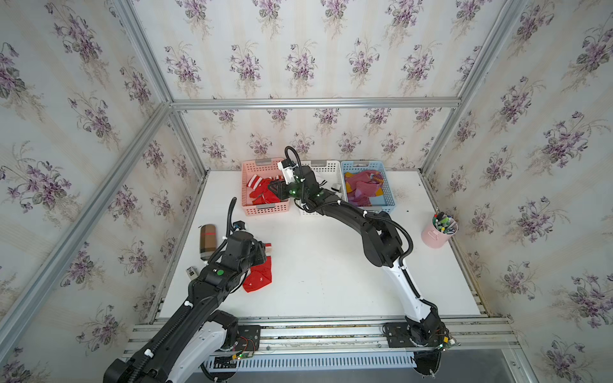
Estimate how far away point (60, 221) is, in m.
0.55
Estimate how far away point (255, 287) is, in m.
0.84
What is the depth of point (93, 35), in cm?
62.7
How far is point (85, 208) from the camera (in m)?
0.59
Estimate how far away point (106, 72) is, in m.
0.67
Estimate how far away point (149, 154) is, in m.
0.86
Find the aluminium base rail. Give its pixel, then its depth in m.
(307, 333), 0.756 m
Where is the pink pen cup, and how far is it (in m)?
(436, 234), 0.877 m
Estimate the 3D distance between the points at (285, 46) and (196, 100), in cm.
41.6
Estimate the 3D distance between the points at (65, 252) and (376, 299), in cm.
87.3
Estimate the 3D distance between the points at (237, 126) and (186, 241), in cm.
54.3
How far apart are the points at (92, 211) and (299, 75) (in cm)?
78.9
